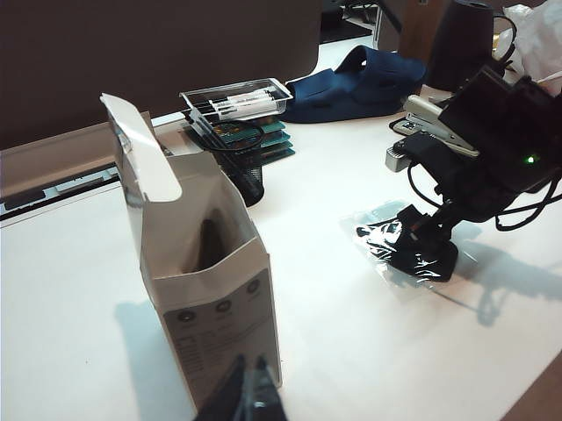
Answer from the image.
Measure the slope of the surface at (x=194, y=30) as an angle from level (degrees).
89
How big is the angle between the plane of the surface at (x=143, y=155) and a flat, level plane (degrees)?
21
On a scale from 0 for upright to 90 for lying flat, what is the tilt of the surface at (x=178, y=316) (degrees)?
2
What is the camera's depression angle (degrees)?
39
